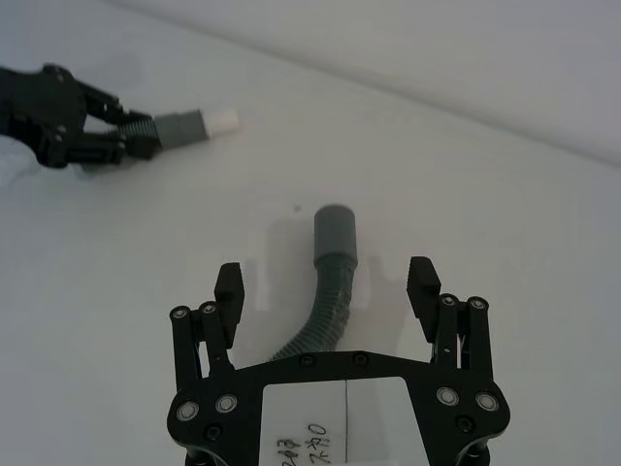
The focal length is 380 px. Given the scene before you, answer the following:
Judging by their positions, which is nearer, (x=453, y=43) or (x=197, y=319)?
(x=197, y=319)

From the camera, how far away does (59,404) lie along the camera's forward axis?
0.663ft

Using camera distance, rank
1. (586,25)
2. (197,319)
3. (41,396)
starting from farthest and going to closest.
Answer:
1. (586,25)
2. (41,396)
3. (197,319)

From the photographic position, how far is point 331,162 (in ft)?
0.935

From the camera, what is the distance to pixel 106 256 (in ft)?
0.808

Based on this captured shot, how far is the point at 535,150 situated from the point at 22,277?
0.371 meters

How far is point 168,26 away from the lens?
386 millimetres

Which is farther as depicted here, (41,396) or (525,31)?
(525,31)

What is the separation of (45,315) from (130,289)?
0.051m

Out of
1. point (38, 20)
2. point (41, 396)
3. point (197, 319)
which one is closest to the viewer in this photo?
point (197, 319)

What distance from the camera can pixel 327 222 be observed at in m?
0.224

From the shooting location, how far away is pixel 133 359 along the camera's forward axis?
8.38 inches

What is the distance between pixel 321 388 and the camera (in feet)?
0.356

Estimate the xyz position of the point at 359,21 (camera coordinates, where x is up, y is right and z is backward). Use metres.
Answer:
(0.178, 0.040, -0.319)

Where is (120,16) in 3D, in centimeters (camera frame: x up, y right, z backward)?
(22.9, -20.2, -39.8)

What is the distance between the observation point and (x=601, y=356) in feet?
0.695

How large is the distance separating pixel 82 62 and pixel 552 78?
403mm

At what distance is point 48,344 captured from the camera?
0.717 feet

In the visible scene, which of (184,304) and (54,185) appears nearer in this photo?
(184,304)

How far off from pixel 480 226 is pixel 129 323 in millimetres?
230

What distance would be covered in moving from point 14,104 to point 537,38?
1.125 ft

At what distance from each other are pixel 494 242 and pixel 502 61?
14.5 cm

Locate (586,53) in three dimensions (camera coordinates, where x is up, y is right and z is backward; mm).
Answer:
(123, 188, -260)
